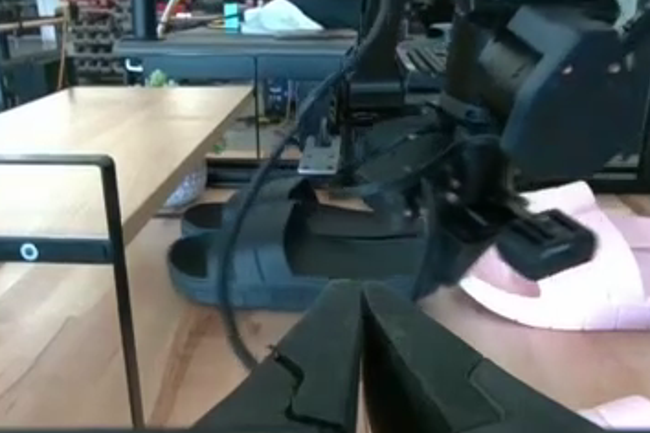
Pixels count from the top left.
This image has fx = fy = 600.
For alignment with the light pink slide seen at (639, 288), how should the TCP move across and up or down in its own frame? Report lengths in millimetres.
right: 244 millimetres; down: 160 millimetres
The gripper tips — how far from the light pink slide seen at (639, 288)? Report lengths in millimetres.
422 millimetres
